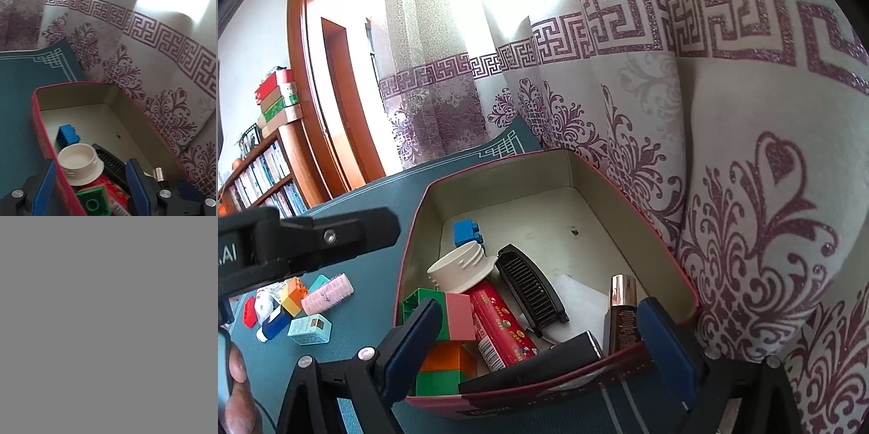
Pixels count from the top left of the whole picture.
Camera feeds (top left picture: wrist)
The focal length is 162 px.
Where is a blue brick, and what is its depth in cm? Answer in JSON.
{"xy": [68, 134], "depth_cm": 22.7}
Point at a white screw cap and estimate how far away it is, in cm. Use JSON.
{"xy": [80, 165], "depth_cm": 19.6}
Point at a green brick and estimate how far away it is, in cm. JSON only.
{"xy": [94, 203], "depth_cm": 14.9}
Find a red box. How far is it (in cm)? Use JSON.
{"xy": [39, 113], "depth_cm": 20.3}
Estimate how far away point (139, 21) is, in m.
0.224
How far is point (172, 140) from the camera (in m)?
0.235
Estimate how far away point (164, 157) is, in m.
0.251
